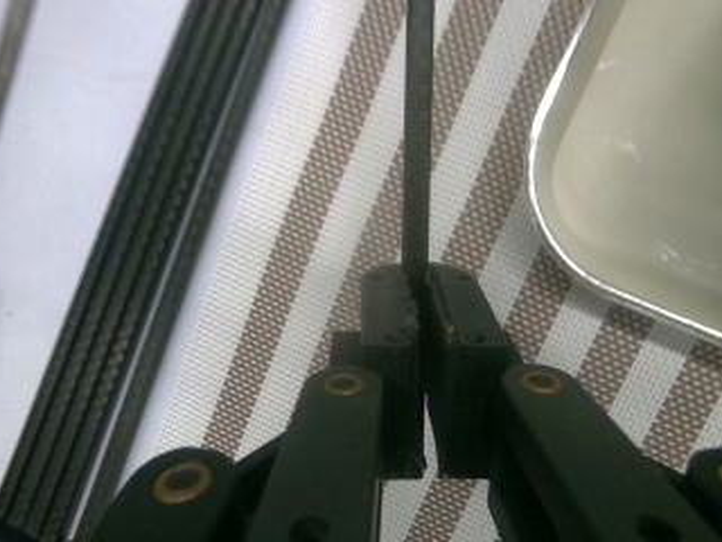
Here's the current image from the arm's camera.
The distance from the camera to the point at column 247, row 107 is 14.0 centimeters.
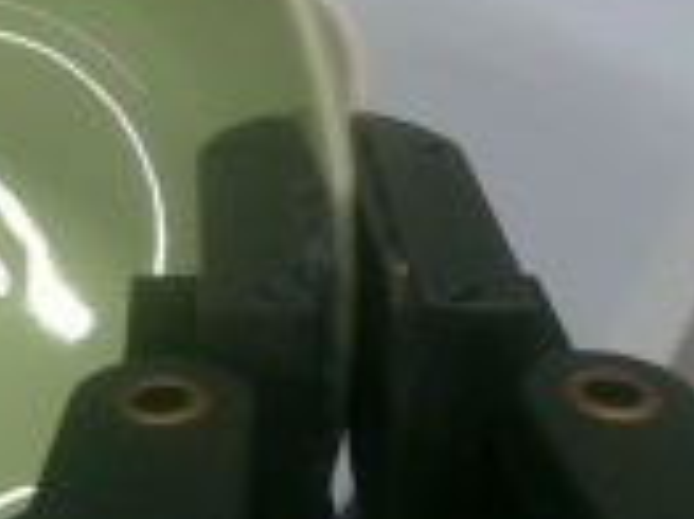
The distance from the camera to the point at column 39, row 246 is 16.5 centimeters.
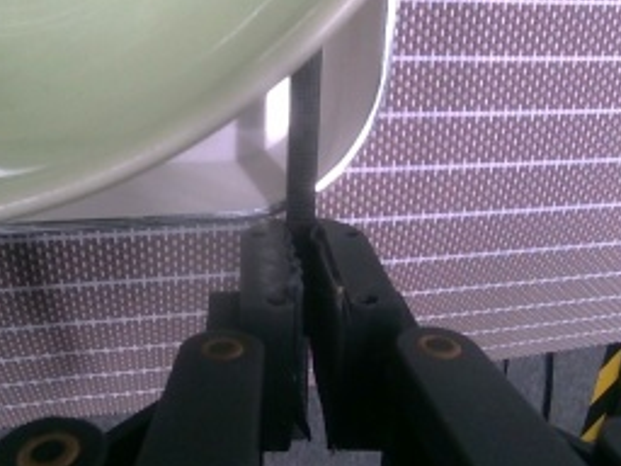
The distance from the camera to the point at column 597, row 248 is 16.4 centimeters.
